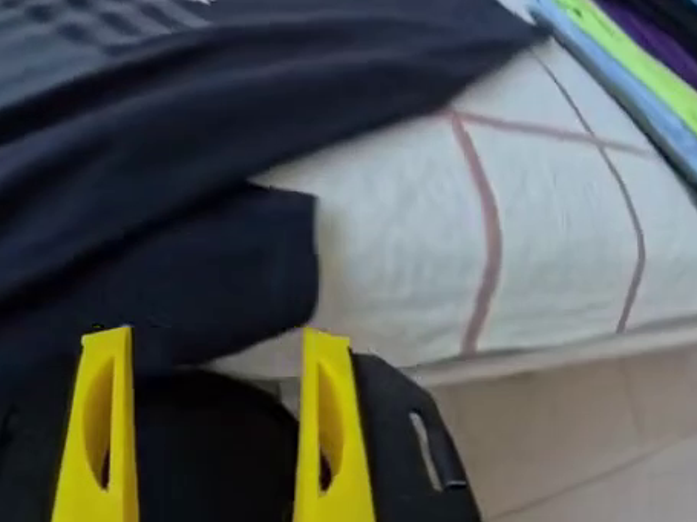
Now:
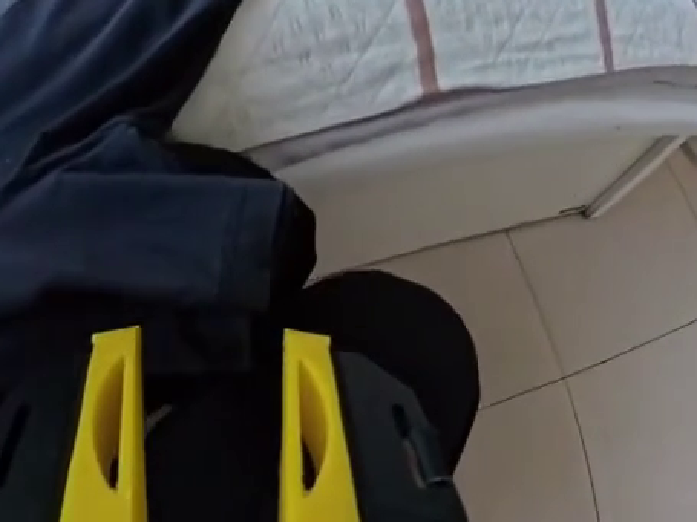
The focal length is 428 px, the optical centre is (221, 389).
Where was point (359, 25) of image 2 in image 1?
[435, 283]
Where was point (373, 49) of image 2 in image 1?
[437, 309]
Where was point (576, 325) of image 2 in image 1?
[500, 478]
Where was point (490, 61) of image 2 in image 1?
[529, 326]
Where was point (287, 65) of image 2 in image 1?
[352, 313]
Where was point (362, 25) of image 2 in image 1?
[437, 283]
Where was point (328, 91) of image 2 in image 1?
[379, 341]
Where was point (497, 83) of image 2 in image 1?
[525, 345]
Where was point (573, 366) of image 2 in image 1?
[490, 517]
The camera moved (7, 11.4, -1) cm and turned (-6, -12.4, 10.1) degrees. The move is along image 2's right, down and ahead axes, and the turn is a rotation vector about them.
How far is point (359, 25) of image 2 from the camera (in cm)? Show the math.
Same point in image 1: (435, 283)
Lens distortion: too large to triangulate
Depth ≈ 19.7 cm
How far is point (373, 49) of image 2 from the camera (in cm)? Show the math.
Same point in image 1: (437, 309)
Lens distortion: too large to triangulate
Depth ≈ 20.8 cm
